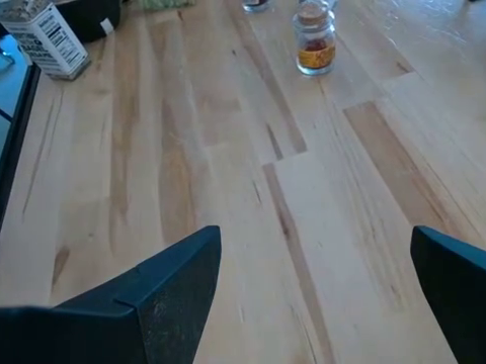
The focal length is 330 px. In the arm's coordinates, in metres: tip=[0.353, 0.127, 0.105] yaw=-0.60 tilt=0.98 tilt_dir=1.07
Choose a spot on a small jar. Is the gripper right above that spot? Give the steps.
Small jar: pixel (313, 19)
Going straight down, the gripper lands at: (333, 323)
Offset right in the image ≈ 0.005 m (as if seen from straight overhead; perspective puts the point's pixel left of the landing spot)
Offset up in the image ≈ 0.248 m
Image right, in the arm's axes = (cos(yaw), sin(yaw)) = (cos(-0.60), sin(-0.60)) = (0.825, -0.565)
Image up, in the arm's axes = (-sin(yaw), cos(yaw)) = (0.565, 0.825)
Move = offset right * image right + offset up * image up = 0.005 * (0.825, -0.565) + 0.248 * (0.565, 0.825) = (0.144, 0.202) m
New position = tip + move = (0.353, 0.127) + (0.144, 0.202) = (0.497, 0.329) m
Distance to move = sqrt(0.144^2 + 0.202^2) = 0.248 m
Lined up (within 0.02 m)? 0.248 >= 0.02, so no
